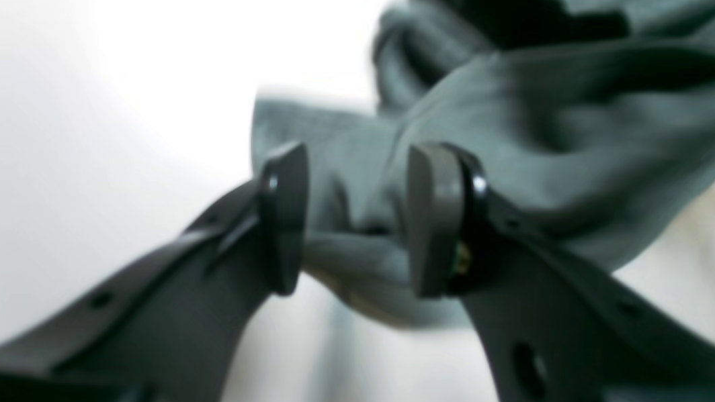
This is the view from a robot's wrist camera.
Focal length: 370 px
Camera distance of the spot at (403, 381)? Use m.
0.183 metres
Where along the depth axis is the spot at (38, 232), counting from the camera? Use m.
0.135 metres
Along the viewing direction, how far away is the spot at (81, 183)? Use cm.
14.1 centimetres
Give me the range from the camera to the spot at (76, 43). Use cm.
14.2 centimetres
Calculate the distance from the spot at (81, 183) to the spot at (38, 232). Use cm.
2.2 centimetres
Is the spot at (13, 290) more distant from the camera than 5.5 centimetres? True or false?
true
